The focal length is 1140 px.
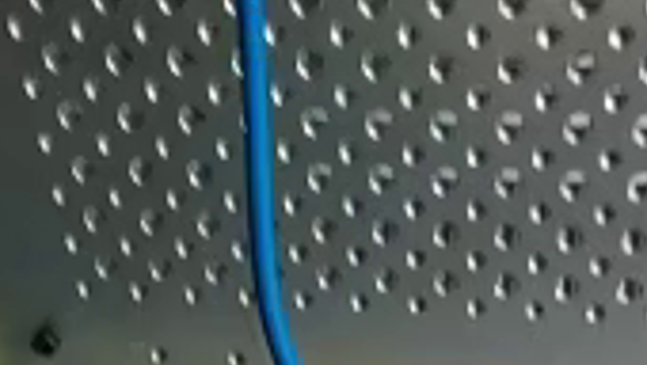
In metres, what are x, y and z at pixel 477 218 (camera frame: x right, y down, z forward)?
(0.049, 0.012, 0.367)

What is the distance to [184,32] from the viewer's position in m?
0.350

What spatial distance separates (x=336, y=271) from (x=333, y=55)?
8.2cm

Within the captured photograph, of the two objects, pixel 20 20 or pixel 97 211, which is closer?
pixel 20 20

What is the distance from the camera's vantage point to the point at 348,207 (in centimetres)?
37.4

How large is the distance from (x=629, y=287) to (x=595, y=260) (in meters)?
0.017

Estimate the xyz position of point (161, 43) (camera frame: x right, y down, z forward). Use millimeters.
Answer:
(-49, -41, 354)

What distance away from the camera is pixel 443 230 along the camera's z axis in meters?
0.375

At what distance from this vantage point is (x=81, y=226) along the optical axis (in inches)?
15.59

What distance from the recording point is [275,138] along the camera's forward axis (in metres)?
0.365

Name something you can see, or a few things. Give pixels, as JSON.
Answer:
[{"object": "cable", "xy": [256, 112]}]

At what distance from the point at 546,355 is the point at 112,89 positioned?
0.170 metres

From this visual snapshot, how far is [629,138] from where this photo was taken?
342 millimetres

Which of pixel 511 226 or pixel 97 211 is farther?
pixel 97 211

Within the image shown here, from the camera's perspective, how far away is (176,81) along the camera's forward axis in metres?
0.359

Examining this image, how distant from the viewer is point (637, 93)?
334mm

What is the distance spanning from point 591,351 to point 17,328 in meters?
0.210
